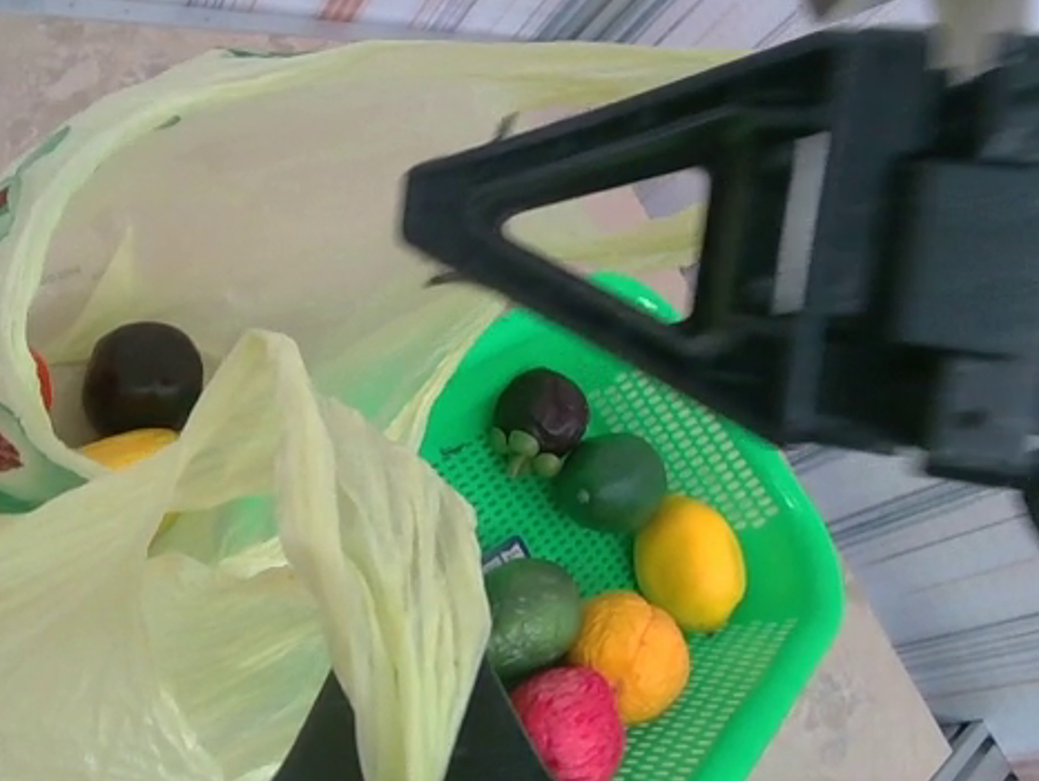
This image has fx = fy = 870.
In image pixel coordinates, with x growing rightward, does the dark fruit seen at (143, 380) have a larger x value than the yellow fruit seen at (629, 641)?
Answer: No.
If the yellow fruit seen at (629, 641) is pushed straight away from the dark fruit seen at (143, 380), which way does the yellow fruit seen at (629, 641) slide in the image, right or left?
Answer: Right.
